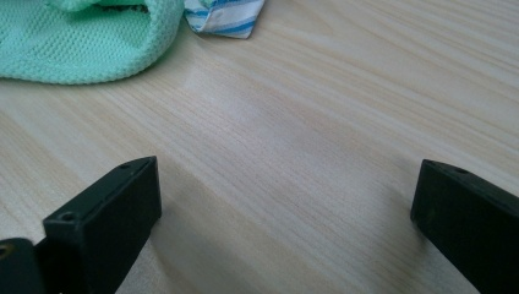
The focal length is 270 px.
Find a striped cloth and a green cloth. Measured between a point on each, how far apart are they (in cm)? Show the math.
Striped cloth: pixel (224, 17), depth ~ 13.5 cm
Green cloth: pixel (75, 41), depth ~ 13.3 cm
Difference across the image ~ 7.6 cm
Depth difference = 13.5 - 13.3 = 0.2 cm
Straight-line distance = sqrt(difference across the image**2 + depth difference**2) = sqrt(7.6**2 + 0.2**2) = 7.6 cm
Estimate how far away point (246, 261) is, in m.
0.091
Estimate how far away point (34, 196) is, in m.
0.101
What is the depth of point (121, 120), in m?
0.116
